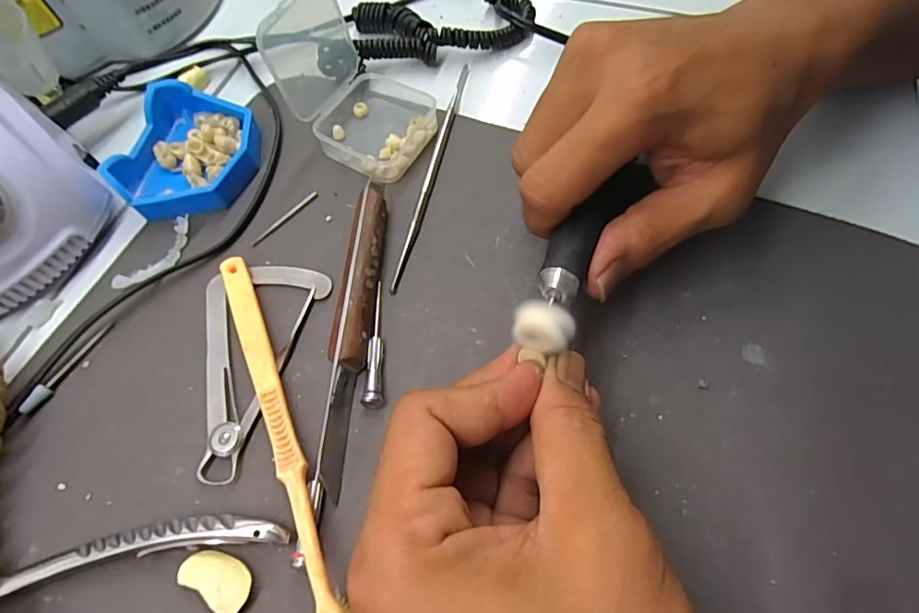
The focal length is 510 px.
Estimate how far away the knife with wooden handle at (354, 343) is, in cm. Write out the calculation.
Edge pixels: (378, 186), (323, 490)
Physical span ~ 14.0 cm
Apparent span = sqrt((378 - 323)**2 + (490 - 186)**2) = 309 px
Distance from the camera = focal length * physical span / apparent span = 510 * 14.0 / 309 = 23.1 cm
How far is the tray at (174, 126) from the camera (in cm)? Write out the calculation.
Edge pixels: (220, 98), (147, 219)
Physical span ~ 7.7 cm
Apparent span = sqrt((220 - 147)**2 + (219 - 98)**2) = 141 px
Distance from the camera = focal length * physical span / apparent span = 510 * 7.7 / 141 = 27.9 cm
